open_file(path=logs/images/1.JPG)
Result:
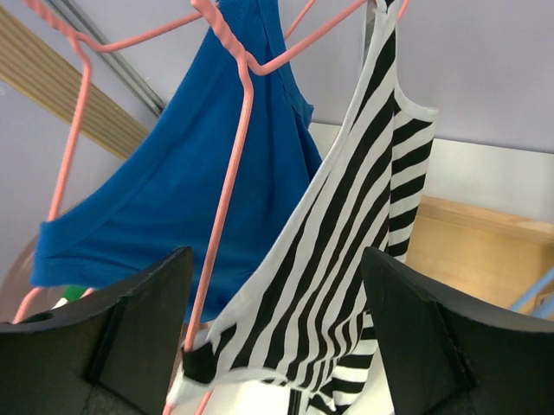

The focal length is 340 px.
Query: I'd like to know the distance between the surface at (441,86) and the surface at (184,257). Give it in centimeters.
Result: approximately 51.5 cm
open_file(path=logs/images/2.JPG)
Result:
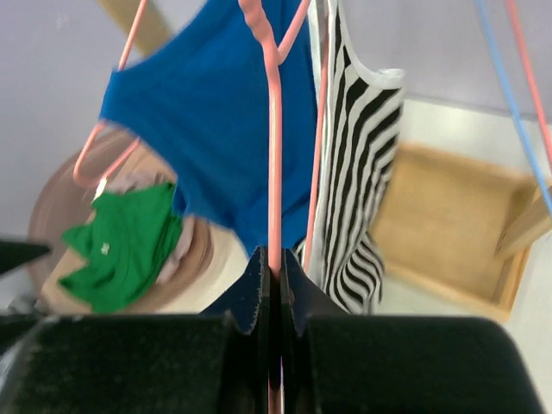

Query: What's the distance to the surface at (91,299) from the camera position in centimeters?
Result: approximately 62.7 cm
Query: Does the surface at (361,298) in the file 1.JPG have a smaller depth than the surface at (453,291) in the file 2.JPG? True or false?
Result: true
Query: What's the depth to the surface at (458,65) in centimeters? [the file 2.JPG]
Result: approximately 59.1 cm
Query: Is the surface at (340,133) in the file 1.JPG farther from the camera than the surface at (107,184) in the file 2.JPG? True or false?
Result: false
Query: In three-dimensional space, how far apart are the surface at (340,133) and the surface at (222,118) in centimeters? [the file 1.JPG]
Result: approximately 9.5 cm
